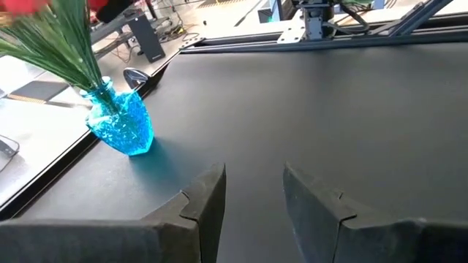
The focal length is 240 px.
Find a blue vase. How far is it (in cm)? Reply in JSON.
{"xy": [118, 119], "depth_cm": 34.4}
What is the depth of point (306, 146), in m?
0.315
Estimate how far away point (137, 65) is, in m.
3.379
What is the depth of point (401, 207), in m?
0.228
